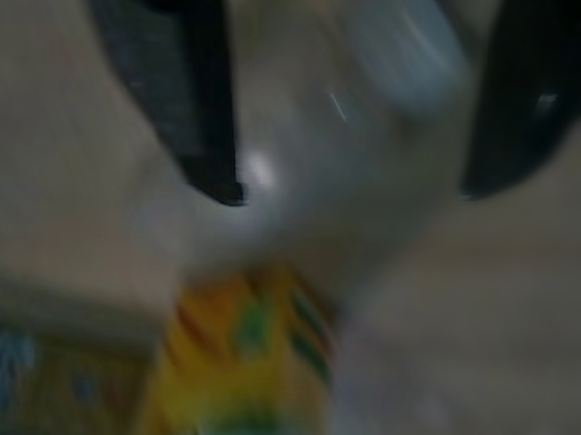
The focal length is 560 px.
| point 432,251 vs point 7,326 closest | point 432,251 |
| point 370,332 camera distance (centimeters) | 31.9 |
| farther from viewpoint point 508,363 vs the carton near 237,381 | point 508,363 |
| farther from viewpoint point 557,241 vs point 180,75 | point 557,241 |
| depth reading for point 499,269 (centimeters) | 26.9 |
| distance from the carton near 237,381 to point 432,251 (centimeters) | 10.8 |
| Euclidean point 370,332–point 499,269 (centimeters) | 8.4 |
